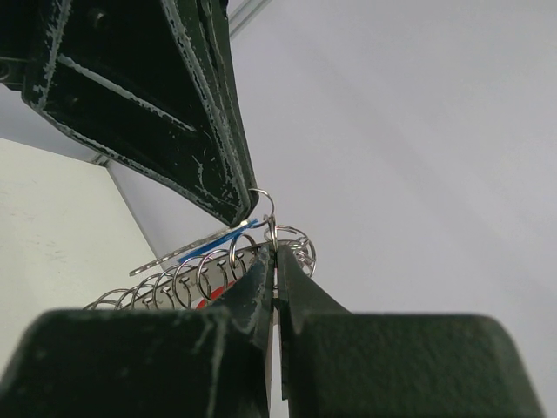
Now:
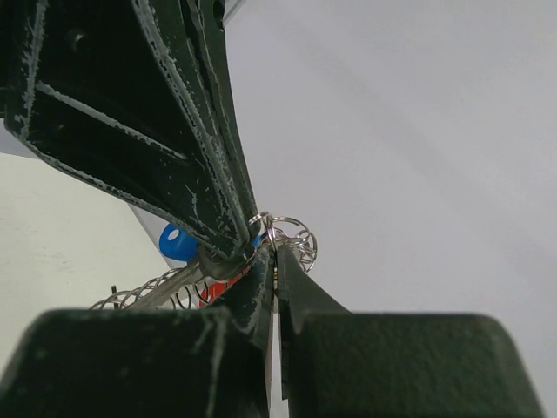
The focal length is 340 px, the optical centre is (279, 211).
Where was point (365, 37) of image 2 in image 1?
[370, 54]
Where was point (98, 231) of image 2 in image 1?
[93, 224]
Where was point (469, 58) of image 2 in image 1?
[468, 82]
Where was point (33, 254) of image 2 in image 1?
[27, 241]
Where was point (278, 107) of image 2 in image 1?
[281, 115]
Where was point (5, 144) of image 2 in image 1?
[6, 131]
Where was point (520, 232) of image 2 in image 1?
[509, 250]
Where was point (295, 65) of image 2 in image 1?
[300, 76]
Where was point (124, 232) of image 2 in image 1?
[119, 228]
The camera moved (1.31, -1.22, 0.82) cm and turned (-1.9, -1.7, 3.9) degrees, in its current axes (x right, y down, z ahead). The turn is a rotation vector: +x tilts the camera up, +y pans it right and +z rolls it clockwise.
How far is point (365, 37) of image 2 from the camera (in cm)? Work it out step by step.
Same point in image 1: (370, 54)
Lens distortion: small
With the camera's turn undone = (370, 54) rotated by (1.9, 1.7, -3.9) degrees = (371, 32)
Disparity in x = 371 - 365 = 6 px, too small to triangulate
Depth by eye ≈ 64.5 cm
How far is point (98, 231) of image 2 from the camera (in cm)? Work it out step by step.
Same point in image 1: (93, 224)
Lens distortion: small
With the camera's turn undone = (93, 224) rotated by (1.9, 1.7, -3.9) degrees = (107, 225)
Disparity in x = 107 - 98 = 9 px, too small to triangulate
Depth by eye ≈ 66.9 cm
